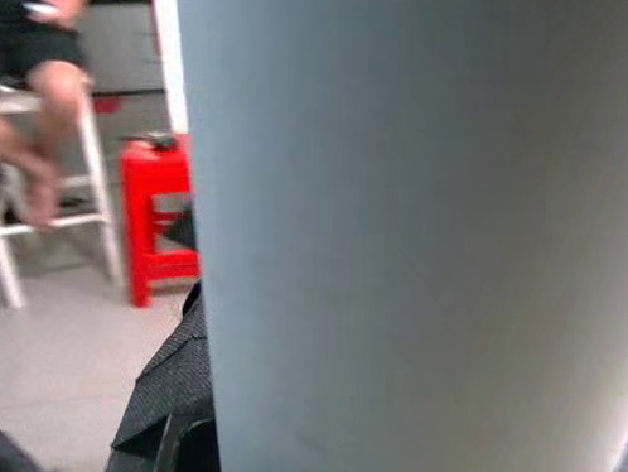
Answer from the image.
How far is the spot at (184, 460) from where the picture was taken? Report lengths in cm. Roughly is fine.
Estimated at 6 centimeters.
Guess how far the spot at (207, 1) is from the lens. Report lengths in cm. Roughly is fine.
Looks like 4 centimeters.
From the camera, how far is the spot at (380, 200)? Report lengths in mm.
Approximately 44 millimeters.
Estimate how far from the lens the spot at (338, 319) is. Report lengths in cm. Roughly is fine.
5 centimeters.
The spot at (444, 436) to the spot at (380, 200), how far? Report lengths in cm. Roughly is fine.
Somewhere around 3 centimeters.
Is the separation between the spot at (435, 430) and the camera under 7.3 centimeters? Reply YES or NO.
YES.
